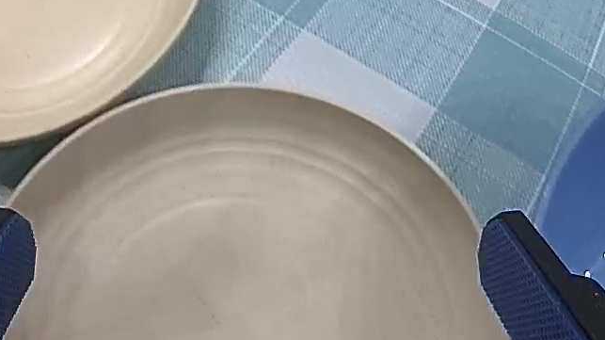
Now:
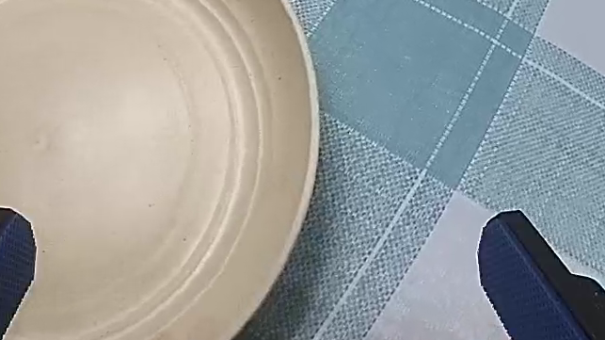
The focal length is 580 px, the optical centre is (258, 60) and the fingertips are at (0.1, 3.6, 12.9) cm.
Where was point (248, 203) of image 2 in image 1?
[158, 31]
